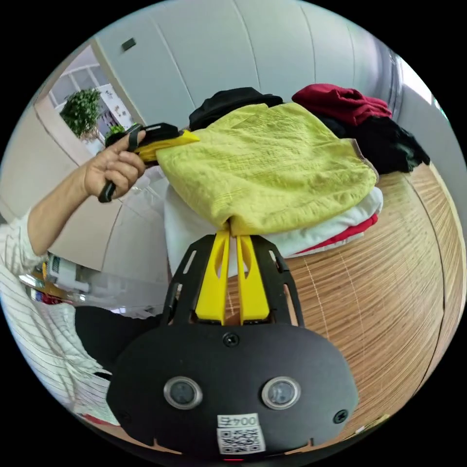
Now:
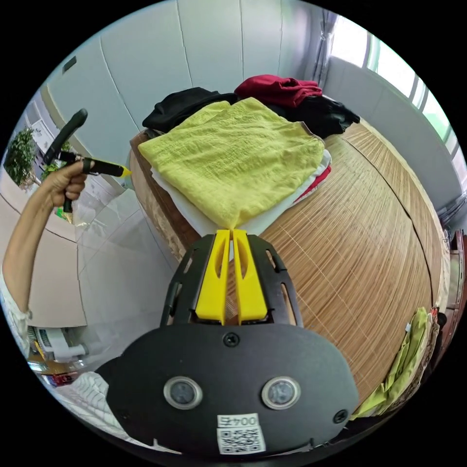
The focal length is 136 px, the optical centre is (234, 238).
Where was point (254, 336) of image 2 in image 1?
on the gripper
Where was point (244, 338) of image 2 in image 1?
on the gripper
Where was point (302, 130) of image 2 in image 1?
[352, 150]
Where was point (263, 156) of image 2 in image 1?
[283, 175]
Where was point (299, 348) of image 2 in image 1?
on the gripper
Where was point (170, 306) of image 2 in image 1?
on the gripper
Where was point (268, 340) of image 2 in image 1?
on the gripper
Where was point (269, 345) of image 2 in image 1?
on the gripper
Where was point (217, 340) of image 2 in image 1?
on the gripper
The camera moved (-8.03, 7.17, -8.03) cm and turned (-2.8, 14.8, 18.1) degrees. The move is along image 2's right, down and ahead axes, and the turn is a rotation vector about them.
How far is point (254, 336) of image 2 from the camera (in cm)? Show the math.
Match in image 1: it moves with the camera, so can't triangulate
Estimated depth ≈ 4.6 cm
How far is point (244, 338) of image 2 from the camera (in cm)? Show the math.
Match in image 1: it moves with the camera, so can't triangulate
Estimated depth ≈ 4.6 cm
